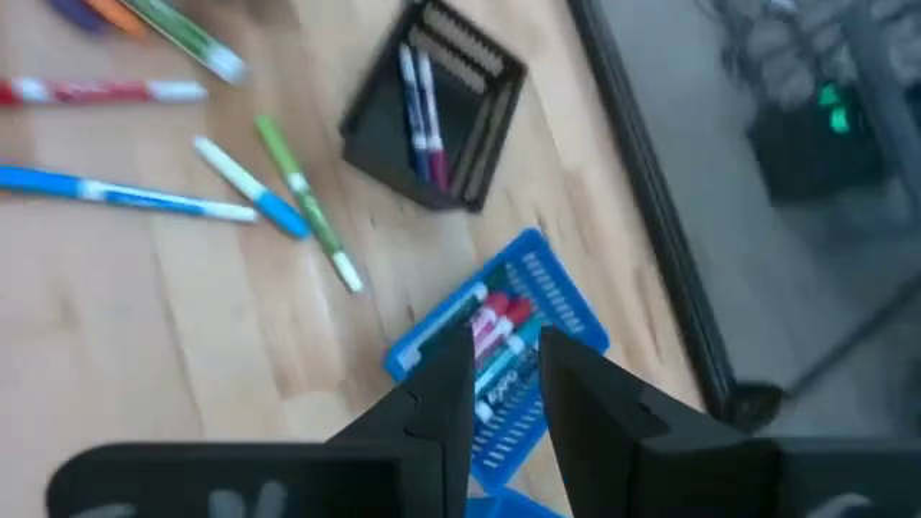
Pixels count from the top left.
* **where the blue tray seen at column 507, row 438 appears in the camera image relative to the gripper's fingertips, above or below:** below
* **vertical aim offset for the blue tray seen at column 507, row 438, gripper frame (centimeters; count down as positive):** 17.1
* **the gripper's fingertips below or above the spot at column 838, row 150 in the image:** below
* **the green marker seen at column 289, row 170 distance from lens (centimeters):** 31.4
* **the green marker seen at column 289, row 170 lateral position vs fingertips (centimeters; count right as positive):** -12.8
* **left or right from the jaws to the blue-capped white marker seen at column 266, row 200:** left
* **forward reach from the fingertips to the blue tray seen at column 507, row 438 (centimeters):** 16.4
